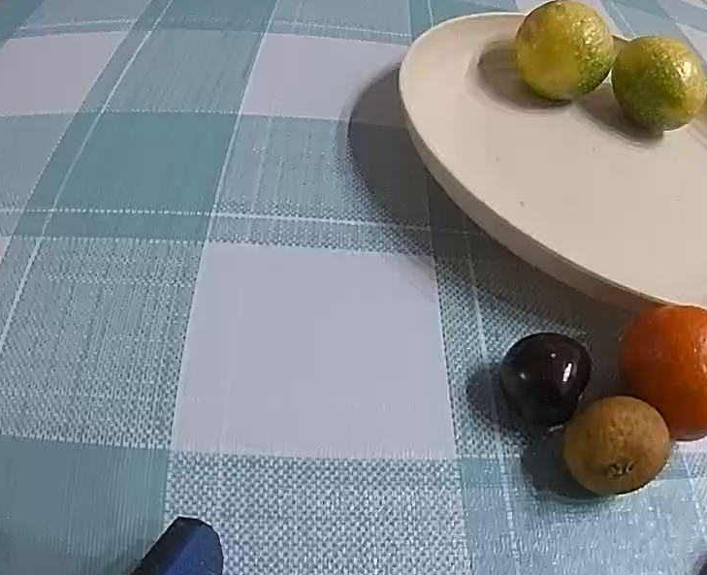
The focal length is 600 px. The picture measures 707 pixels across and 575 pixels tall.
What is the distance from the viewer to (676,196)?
0.806 ft

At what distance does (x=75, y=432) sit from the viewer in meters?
0.153

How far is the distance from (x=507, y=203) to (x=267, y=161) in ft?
0.312

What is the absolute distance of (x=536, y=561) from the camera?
14.2 cm

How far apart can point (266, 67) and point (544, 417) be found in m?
0.210

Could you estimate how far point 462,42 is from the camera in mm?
275

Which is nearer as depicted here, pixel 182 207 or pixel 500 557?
pixel 500 557

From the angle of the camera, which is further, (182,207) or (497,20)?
(497,20)

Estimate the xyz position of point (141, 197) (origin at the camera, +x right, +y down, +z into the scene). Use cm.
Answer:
(-8.0, -3.4, 21.2)

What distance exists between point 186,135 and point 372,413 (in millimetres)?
143

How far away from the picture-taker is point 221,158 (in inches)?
9.05

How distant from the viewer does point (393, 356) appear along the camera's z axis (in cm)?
18.0

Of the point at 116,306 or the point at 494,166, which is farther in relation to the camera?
the point at 494,166

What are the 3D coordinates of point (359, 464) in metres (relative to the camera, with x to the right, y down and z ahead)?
(0.001, 0.048, 0.157)

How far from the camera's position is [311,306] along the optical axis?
0.189 m

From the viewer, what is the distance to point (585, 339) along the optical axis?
0.632 feet

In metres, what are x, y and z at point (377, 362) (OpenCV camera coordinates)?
(0.007, 0.022, 0.179)

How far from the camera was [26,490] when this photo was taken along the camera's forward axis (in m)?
0.140

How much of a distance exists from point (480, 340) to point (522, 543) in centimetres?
6.7

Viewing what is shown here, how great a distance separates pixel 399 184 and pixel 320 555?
0.142 meters

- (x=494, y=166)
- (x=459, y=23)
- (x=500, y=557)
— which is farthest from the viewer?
(x=459, y=23)

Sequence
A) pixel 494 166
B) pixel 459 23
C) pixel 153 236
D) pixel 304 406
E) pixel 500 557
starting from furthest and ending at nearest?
pixel 459 23 > pixel 494 166 > pixel 153 236 > pixel 304 406 > pixel 500 557
